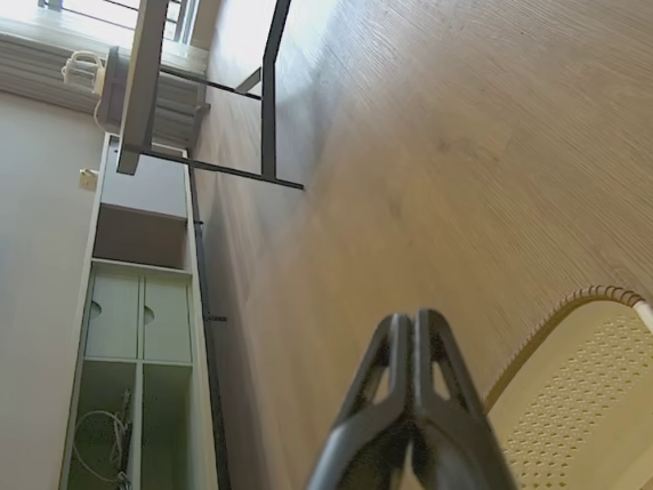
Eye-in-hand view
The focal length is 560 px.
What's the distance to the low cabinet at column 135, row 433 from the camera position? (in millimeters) 1583 millimeters
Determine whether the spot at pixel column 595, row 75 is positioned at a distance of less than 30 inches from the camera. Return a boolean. true
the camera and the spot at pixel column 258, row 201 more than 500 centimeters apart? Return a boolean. false
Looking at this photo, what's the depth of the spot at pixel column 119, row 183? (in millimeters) 2296 millimeters
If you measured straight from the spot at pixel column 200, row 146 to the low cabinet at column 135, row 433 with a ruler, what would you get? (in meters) 2.042 meters
